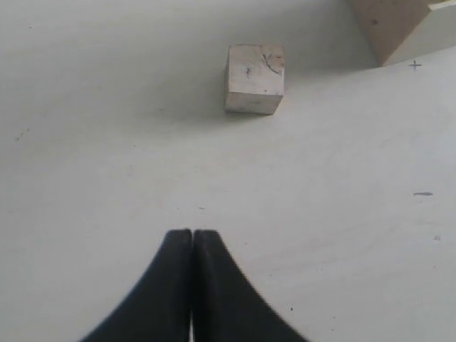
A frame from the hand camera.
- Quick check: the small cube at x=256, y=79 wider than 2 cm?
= Yes.
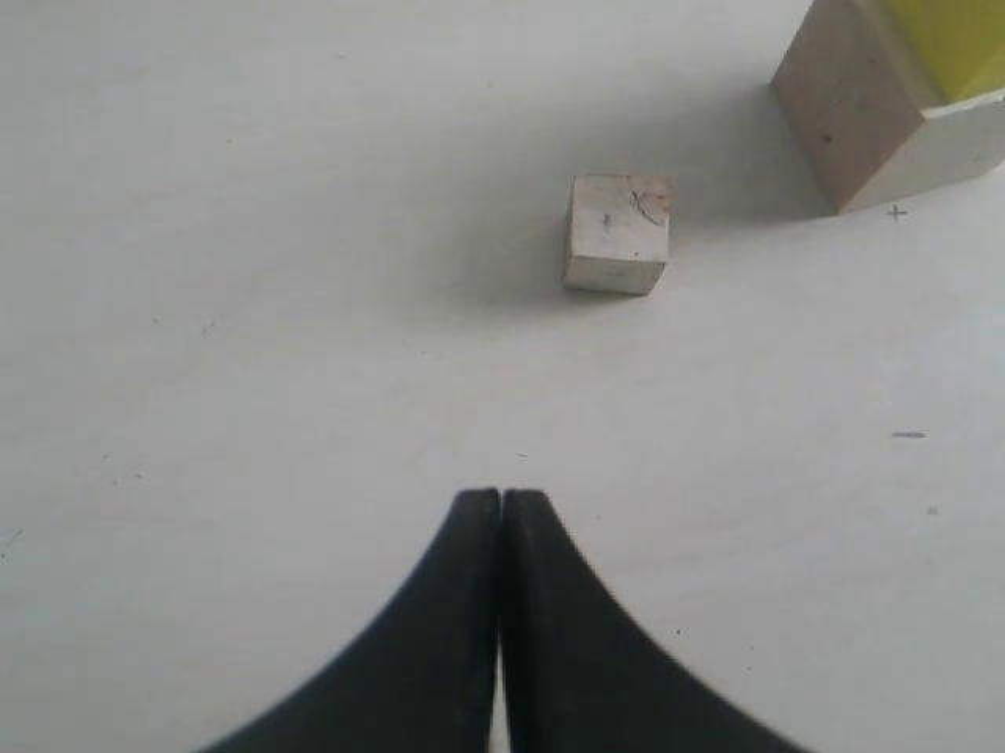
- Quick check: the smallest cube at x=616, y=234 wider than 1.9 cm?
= Yes.
